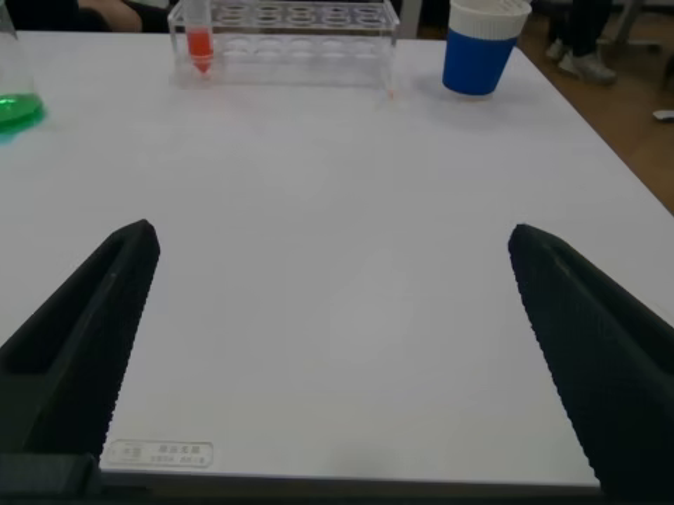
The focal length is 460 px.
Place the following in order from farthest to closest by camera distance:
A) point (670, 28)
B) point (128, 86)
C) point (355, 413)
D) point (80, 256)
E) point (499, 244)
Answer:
point (670, 28) → point (128, 86) → point (499, 244) → point (80, 256) → point (355, 413)

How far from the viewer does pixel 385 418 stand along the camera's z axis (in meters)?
0.236

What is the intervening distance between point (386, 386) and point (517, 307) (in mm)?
106

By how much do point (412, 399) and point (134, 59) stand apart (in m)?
0.527

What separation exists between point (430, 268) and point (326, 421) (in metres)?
0.134

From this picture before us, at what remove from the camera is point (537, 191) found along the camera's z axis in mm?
395

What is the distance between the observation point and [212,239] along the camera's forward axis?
32.4 centimetres

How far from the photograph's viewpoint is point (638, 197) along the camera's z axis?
15.70 inches

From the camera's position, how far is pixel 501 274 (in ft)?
1.049

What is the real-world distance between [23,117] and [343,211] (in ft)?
1.072

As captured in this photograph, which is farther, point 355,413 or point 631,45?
point 631,45

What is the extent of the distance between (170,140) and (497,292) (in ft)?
1.020

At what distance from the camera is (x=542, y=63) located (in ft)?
8.523

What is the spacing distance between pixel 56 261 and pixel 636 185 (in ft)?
1.529

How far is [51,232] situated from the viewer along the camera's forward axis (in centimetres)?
31.5

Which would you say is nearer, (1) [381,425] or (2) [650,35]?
(1) [381,425]

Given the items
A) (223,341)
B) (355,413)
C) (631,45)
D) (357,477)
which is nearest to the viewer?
(357,477)

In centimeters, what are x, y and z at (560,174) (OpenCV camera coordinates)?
(19.6, -6.8, 41.7)

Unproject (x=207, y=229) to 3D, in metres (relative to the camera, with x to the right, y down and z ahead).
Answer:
(-0.096, -0.017, 0.331)

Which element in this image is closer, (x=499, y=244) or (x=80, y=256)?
(x=80, y=256)

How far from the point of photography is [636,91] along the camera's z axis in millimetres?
2380

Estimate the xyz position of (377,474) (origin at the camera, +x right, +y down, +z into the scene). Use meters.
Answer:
(0.018, 0.105, 0.214)

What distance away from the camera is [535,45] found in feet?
9.297
